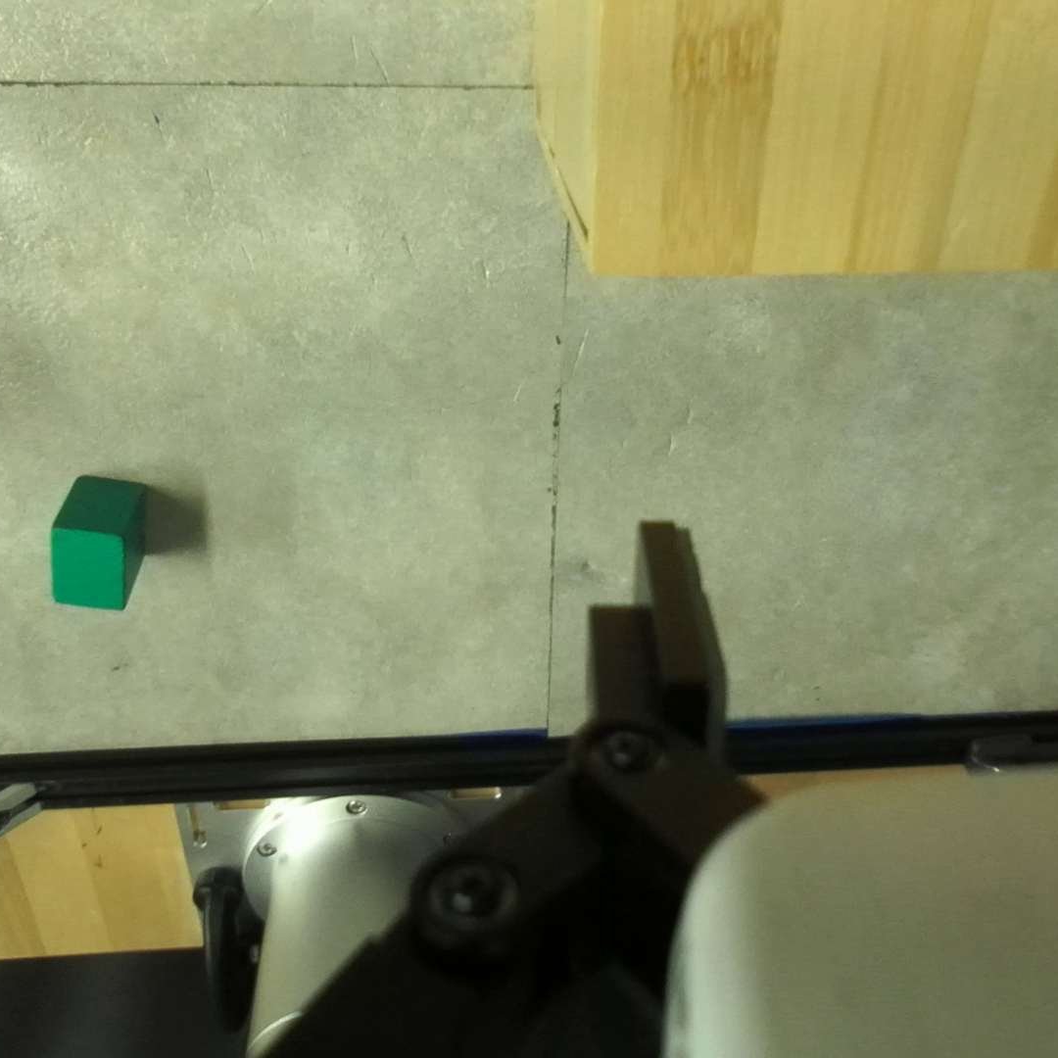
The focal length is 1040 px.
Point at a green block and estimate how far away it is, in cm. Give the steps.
Location: (102, 512)
Opposite edges: (94, 607), (101, 478)
Span in the image = sqrt((101 - 94)^2 + (607 - 478)^2) = 129 px
Actual span ≈ 5.3 cm
Depth = focal length * actual span / span in the image = 1040 * 5.3 / 129 = 42.7 cm
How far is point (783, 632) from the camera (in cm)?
51.0
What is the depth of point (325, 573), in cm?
46.9
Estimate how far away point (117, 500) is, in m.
0.424
